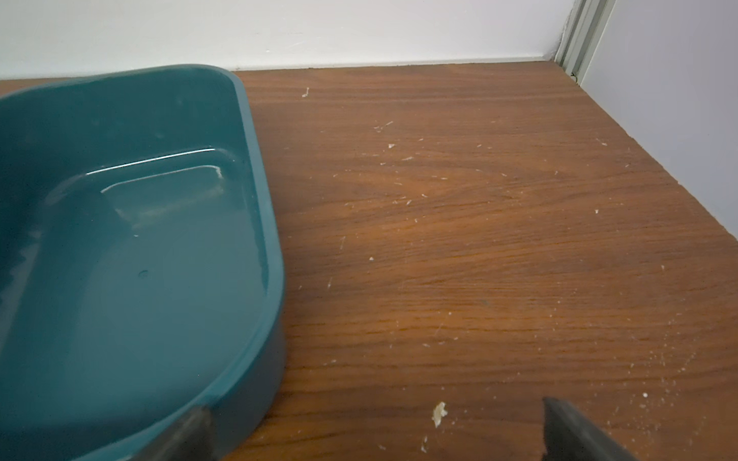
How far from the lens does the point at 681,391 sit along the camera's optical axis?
192mm

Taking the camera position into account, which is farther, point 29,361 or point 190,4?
point 190,4

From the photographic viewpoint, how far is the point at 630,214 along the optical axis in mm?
290

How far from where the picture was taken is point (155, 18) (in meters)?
0.39

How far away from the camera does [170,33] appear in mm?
398

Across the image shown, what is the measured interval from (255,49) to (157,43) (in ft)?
0.38

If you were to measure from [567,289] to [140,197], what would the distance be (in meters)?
0.32

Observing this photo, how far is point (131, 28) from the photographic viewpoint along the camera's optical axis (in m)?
0.39

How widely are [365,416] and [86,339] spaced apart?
170 mm

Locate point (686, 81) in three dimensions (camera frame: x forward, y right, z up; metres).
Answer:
(0.347, 0.313, 0.138)

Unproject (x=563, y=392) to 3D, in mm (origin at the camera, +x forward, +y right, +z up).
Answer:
(189, 104, -81)

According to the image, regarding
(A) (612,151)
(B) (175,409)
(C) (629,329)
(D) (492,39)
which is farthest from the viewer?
(D) (492,39)

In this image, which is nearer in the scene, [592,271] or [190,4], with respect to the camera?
[592,271]

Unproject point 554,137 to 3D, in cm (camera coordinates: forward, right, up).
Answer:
(36.0, 19.0, 9.0)

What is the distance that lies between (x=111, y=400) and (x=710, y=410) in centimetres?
31.9

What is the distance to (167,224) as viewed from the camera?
25.3 centimetres

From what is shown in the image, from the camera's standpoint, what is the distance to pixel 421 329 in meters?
0.21

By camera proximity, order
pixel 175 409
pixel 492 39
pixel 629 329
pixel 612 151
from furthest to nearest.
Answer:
pixel 492 39 → pixel 612 151 → pixel 629 329 → pixel 175 409

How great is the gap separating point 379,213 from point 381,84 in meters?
0.22

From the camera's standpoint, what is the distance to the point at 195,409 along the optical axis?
97mm

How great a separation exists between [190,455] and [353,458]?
95mm

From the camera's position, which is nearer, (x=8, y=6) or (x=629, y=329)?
(x=629, y=329)

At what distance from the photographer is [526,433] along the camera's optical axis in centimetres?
17.6
